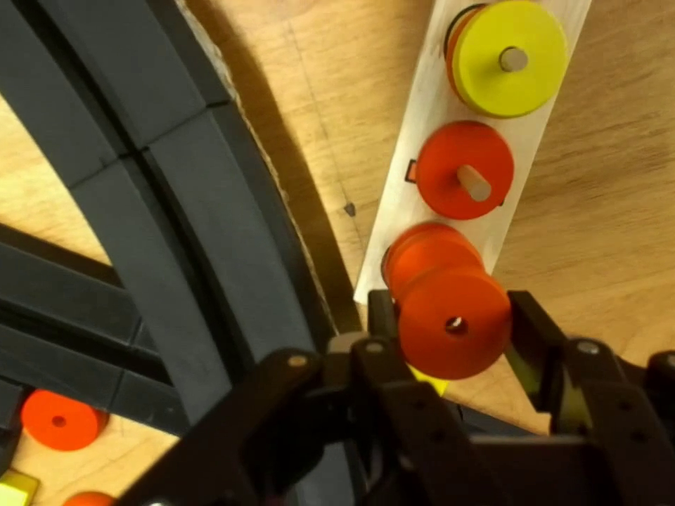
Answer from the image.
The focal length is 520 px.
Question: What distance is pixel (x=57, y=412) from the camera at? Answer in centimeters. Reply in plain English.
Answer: It's 25.1 cm away.

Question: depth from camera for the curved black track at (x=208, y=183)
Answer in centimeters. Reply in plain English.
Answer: That's 17.2 cm.

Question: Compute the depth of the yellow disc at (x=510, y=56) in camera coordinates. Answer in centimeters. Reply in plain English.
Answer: I'd estimate 16.4 cm.

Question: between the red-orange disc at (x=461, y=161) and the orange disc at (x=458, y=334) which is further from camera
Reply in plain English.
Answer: It's the red-orange disc.

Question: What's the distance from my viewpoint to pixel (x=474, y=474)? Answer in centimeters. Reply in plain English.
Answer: It's about 7.5 cm away.

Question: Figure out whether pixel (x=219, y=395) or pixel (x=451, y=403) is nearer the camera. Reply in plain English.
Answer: The nearer one is pixel (x=219, y=395).

